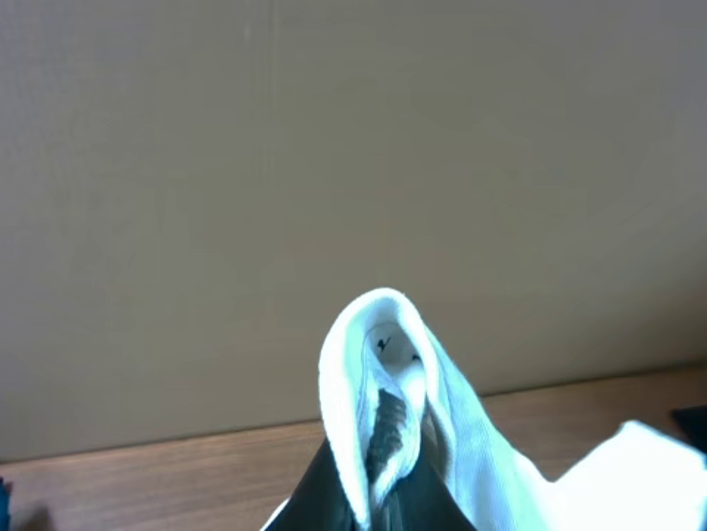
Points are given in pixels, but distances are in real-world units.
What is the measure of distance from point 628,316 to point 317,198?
504 mm

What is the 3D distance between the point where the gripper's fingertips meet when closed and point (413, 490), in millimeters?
32

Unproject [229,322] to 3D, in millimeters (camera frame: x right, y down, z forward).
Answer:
(-132, 61, 519)

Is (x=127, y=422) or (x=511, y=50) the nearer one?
(x=511, y=50)

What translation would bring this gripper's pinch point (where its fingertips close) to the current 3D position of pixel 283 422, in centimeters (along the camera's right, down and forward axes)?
(-9.9, 18.1, 56.3)

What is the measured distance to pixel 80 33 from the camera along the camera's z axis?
32.3 centimetres

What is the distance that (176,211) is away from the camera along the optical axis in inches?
16.61

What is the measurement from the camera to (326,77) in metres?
0.369

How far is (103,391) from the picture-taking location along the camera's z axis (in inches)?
21.57

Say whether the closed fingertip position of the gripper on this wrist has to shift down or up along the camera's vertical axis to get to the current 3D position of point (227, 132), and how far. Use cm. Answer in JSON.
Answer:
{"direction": "up", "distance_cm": 14.0}

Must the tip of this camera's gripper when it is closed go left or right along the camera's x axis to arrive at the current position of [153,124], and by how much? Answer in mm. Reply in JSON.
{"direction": "left", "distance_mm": 155}

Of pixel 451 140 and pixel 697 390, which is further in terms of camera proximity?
pixel 697 390

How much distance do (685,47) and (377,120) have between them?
28.1 cm

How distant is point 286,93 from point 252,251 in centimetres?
15.8

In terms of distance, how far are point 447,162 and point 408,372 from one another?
0.367m

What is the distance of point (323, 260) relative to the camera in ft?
1.608

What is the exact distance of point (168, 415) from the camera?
23.53 inches

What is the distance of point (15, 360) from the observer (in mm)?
493

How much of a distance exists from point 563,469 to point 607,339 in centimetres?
20.2

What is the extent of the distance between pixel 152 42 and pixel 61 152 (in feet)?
0.373

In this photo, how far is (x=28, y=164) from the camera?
0.372 metres

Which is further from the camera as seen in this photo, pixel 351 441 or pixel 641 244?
pixel 641 244

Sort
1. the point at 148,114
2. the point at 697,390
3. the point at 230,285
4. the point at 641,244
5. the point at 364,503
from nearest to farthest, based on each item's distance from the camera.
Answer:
the point at 364,503
the point at 148,114
the point at 230,285
the point at 641,244
the point at 697,390

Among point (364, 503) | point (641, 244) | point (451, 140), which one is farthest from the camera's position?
point (641, 244)

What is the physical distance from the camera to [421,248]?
0.505 meters

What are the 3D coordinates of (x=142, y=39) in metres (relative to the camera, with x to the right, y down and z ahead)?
(-0.144, -0.154, 0.331)

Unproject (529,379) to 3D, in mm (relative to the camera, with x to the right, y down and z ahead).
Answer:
(273, 177, 724)
